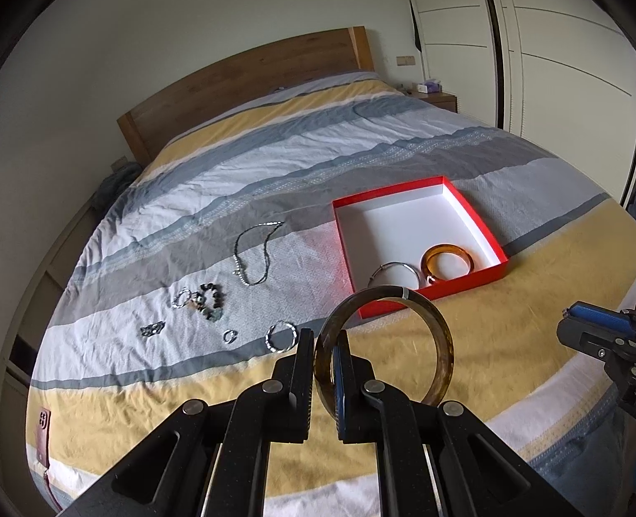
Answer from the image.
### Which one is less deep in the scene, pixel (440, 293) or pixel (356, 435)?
Pixel (356, 435).

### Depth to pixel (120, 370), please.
31.1 cm.

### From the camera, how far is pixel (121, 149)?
139.8 cm.

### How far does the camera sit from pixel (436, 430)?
5.9 cm.

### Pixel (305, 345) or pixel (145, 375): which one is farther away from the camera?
Pixel (145, 375).

